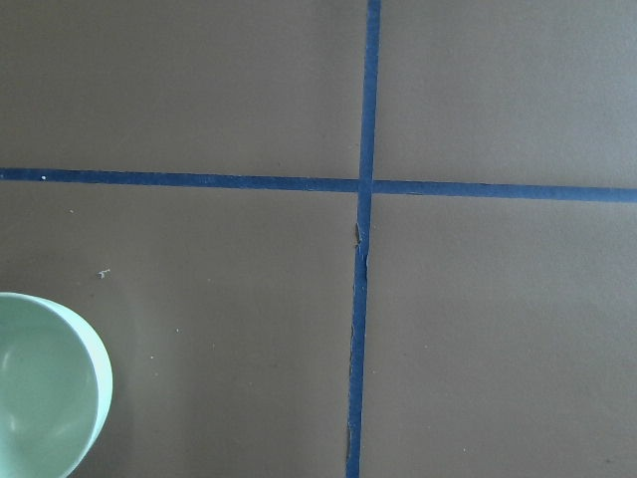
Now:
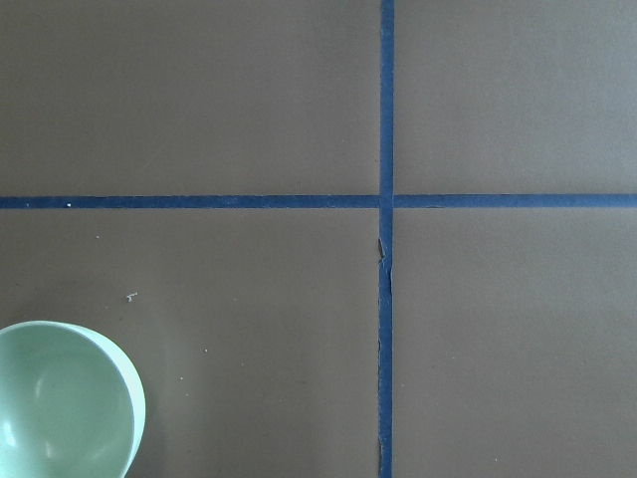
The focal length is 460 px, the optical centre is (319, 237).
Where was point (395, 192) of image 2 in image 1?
[375, 177]
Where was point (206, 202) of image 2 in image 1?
[183, 180]
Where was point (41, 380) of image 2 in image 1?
[8, 354]
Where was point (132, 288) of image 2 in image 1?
[106, 264]
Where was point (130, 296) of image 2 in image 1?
[103, 272]
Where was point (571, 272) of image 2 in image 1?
[548, 265]
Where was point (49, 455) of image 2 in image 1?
[13, 429]
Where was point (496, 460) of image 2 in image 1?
[464, 450]
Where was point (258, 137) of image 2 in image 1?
[238, 116]
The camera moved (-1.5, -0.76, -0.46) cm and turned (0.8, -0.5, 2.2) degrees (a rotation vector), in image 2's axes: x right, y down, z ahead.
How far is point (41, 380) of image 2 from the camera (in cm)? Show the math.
Match in image 1: (8, 354)
Lens distortion: small
With the camera's turn undone = (8, 354) rotated by (-0.8, 0.5, -2.2) degrees = (17, 372)
Parallax in x = 17 - 41 = -24 px
Pixels from centre = 17 - 319 = -302 px
Depth = (focal length * move right - pixels from centre * move ahead) / parallax = (460 * (-1.5) - (-302) * (-0.46)) / (-24) = (-690 - 138.92) / (-24) = -828.92 / (-24) = 34.5 cm
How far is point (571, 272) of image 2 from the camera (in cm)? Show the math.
Match in image 1: (548, 265)
Lens distortion: small
With the camera's turn undone = (548, 265) rotated by (-0.8, 0.5, -2.2) degrees = (554, 263)
Parallax in x = 554 - 571 = -17 px
Pixels from centre = 554 - 319 = 235 px
Depth = (focal length * move right - pixels from centre * move ahead) / parallax = (460 * (-1.5) - 235 * (-0.46)) / (-17) = (-690 - (-108.1)) / (-17) = -581.9 / (-17) = 34.2 cm
